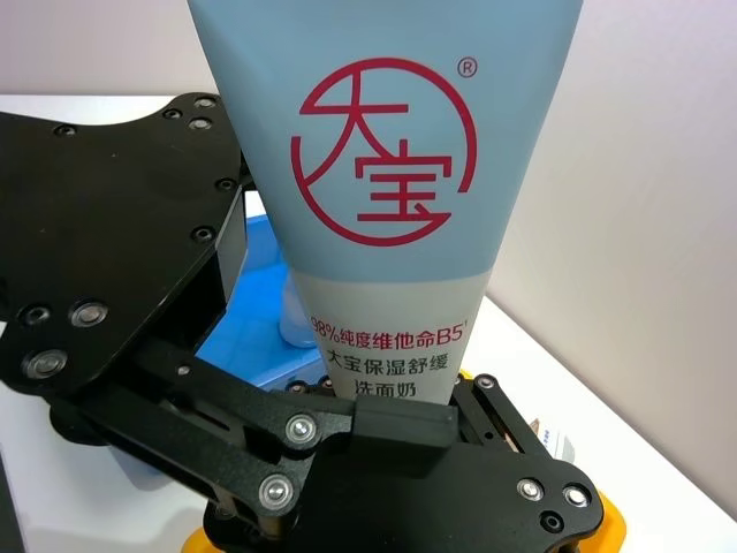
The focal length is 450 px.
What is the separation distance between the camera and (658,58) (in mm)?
364

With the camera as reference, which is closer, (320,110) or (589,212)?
(320,110)

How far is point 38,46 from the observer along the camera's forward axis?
0.637 meters

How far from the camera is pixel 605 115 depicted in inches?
16.00

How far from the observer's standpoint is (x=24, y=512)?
27.8cm

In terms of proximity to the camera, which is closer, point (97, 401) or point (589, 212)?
point (97, 401)

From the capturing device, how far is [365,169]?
0.092 metres

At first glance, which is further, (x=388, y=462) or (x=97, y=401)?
(x=388, y=462)

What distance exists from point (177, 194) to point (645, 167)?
0.420 m

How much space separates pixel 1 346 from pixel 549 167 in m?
0.476

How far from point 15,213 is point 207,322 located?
4.2cm

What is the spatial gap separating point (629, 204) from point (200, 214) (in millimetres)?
424

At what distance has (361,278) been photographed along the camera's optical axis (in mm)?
106

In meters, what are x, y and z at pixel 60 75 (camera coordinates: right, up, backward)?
(-0.463, 0.300, -0.670)

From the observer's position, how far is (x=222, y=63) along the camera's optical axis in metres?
0.092

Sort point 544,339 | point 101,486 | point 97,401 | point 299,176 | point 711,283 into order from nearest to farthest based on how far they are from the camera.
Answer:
1. point 97,401
2. point 299,176
3. point 101,486
4. point 711,283
5. point 544,339

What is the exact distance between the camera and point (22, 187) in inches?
3.52

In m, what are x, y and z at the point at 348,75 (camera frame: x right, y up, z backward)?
(-0.004, 0.038, -0.085)

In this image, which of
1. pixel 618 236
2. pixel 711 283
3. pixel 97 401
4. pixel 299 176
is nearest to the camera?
pixel 97 401

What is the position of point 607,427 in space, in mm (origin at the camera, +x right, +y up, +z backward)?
(239, -154, -453)

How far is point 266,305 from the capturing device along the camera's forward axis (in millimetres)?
451

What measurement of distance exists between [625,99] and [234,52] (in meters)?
0.406

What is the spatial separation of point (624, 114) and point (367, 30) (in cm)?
39.7
